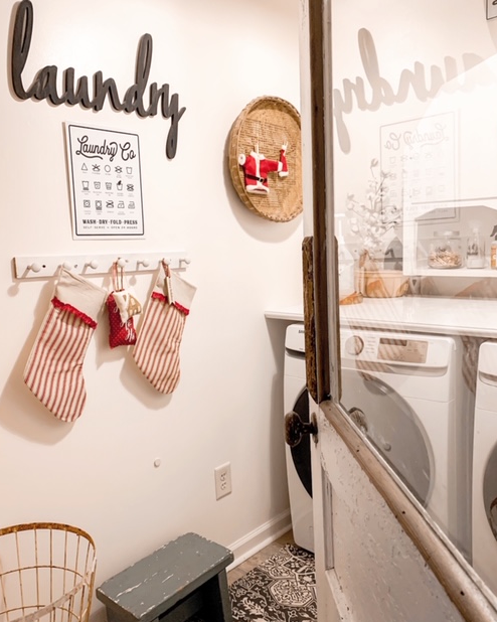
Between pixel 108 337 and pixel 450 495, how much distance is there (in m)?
1.20

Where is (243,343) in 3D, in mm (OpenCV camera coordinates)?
(-18, 130, 2130)

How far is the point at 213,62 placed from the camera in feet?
6.28

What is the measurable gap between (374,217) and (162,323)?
3.51 feet

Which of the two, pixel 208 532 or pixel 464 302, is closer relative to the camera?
pixel 464 302

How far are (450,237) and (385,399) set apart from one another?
26 cm

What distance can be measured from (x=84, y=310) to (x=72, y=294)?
0.06 metres

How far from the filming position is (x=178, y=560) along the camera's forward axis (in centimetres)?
173

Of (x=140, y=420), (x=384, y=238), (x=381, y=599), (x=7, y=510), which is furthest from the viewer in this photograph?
(x=140, y=420)

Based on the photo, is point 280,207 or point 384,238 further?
point 280,207

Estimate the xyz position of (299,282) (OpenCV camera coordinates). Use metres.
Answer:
(0.22, -0.13, 2.36)

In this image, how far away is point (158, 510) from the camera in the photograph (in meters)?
1.85

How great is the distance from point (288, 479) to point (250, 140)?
53.8 inches

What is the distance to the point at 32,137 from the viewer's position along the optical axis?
1.47 m

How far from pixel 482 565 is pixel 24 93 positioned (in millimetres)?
1483

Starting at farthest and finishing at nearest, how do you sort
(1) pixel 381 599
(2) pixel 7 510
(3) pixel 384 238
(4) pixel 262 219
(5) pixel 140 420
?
(4) pixel 262 219, (5) pixel 140 420, (2) pixel 7 510, (3) pixel 384 238, (1) pixel 381 599

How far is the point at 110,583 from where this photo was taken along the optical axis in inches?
64.0

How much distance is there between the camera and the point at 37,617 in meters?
1.16

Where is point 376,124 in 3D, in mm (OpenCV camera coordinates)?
(188, -273, 785)

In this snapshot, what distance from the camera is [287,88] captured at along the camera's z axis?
2218 mm

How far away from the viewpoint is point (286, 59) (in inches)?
86.5

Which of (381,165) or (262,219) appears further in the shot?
(262,219)

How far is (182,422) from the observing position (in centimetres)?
192
